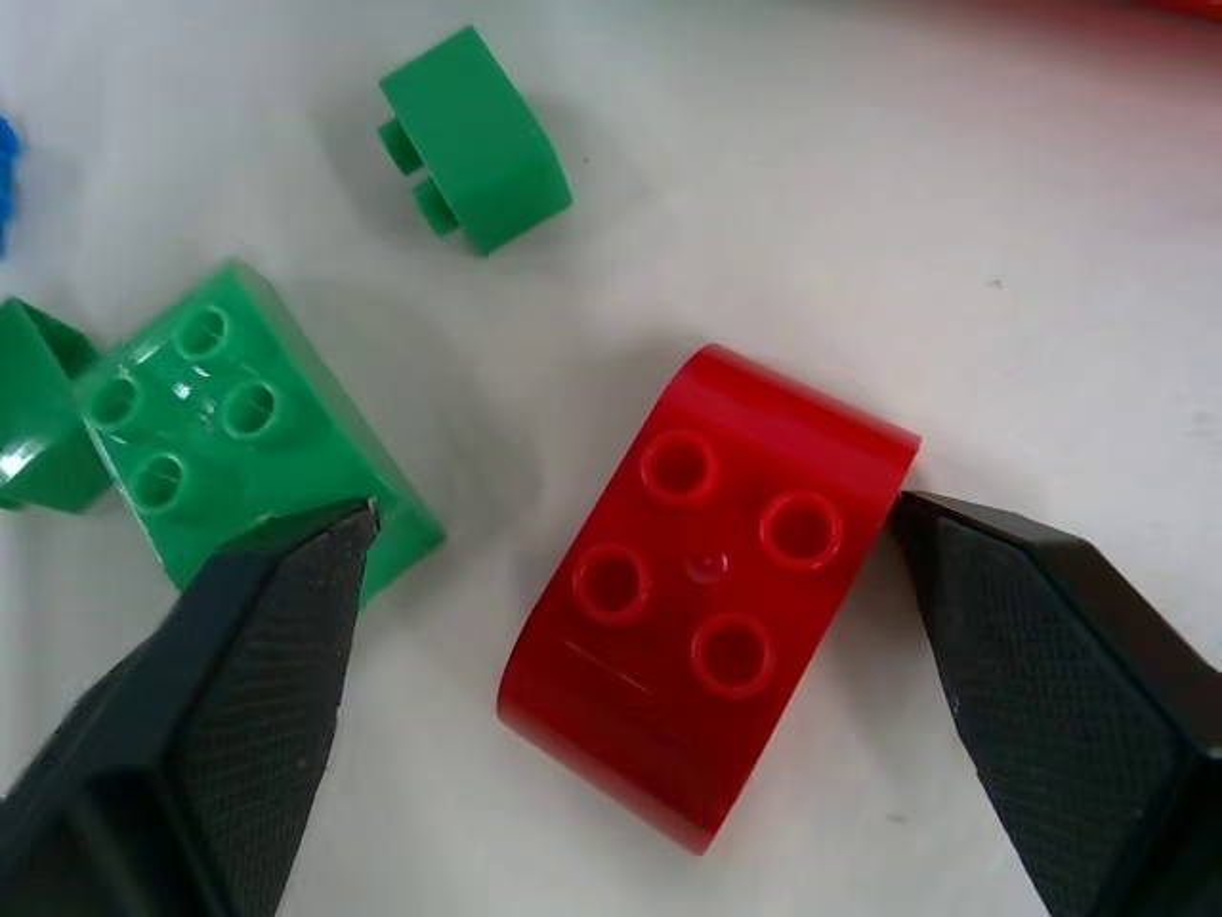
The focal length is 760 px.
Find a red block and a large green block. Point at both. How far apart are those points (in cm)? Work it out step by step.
Red block: pixel (715, 583), depth ≈ 8.7 cm
Large green block: pixel (251, 432), depth ≈ 10.5 cm
Gap in the image plane ≈ 6.5 cm
Depth gap = 10.5 - 8.7 = 1.8 cm
Distance = sqrt(gap in the image plane^2 + depth gap^2) = sqrt(6.5^2 + 1.8^2) = 6.7 cm
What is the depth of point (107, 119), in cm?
15.5
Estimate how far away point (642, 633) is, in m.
0.087
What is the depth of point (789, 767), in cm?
9.6
